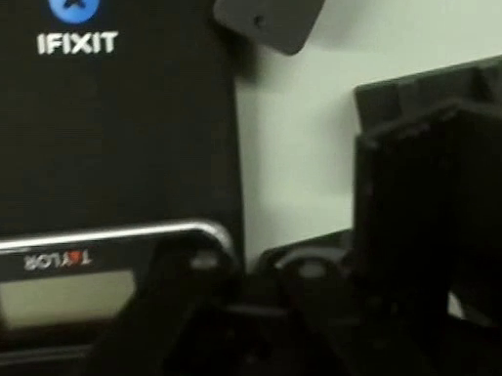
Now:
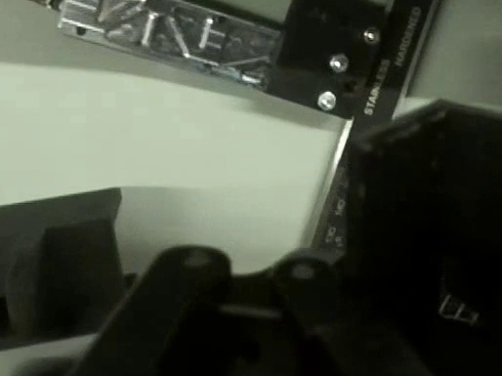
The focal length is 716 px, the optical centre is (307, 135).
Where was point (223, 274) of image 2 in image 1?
on the gripper
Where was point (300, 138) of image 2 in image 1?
out of view
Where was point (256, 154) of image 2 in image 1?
out of view
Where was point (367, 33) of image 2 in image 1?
out of view
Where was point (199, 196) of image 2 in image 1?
out of view
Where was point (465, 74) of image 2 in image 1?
out of view
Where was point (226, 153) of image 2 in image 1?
out of view
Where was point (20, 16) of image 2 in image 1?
out of view
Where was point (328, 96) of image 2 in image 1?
out of view
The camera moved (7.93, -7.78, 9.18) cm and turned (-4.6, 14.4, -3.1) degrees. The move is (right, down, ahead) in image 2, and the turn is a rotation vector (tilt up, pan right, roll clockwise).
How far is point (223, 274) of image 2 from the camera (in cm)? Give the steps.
In image 1: it moves with the camera, so can't triangulate
Estimated depth: about 12.3 cm
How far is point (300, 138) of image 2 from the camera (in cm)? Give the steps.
In image 1: out of view, so can't triangulate
Estimated depth: about 23.9 cm
